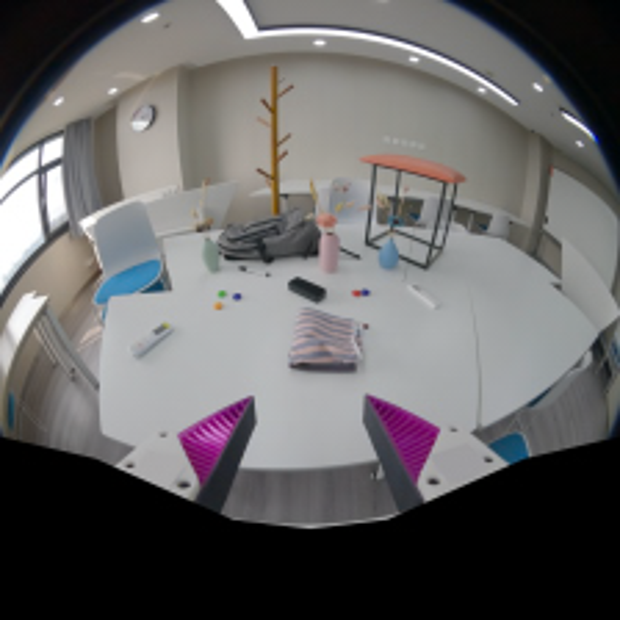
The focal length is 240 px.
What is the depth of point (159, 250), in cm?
123.4
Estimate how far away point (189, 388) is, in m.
0.52
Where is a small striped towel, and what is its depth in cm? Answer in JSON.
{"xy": [322, 341], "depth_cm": 61.4}
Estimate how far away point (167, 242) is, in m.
1.27
